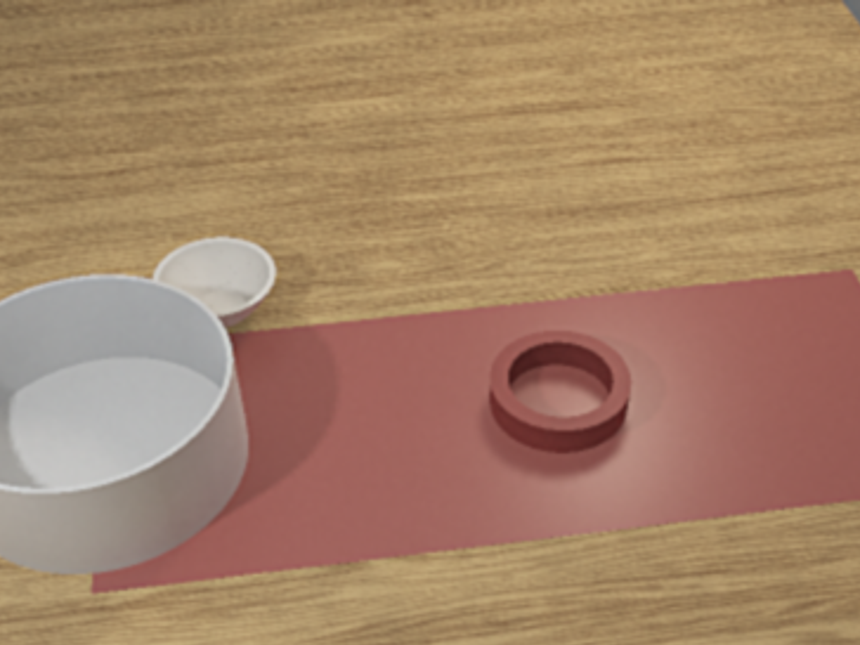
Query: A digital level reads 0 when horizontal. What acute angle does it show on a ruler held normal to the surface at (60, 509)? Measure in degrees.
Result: 0
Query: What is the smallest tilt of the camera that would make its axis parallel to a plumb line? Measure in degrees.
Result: 48
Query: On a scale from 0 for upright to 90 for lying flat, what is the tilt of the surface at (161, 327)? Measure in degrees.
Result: 0
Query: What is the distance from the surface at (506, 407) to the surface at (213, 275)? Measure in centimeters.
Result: 27.7
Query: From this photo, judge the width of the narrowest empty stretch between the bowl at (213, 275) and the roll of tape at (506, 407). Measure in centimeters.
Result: 18.2
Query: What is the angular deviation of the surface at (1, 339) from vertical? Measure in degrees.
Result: 0
